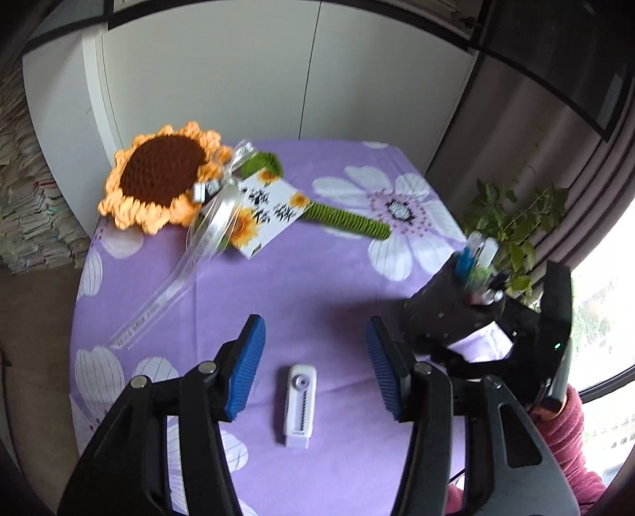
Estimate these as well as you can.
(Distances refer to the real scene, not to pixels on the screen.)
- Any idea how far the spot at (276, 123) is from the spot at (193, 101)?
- 23.6 centimeters
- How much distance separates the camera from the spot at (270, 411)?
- 18.4 centimeters
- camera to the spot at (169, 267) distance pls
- 24.7 centimeters
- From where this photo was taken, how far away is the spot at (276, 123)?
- 58.5 centimeters
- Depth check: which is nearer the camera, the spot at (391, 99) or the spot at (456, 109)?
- the spot at (391, 99)
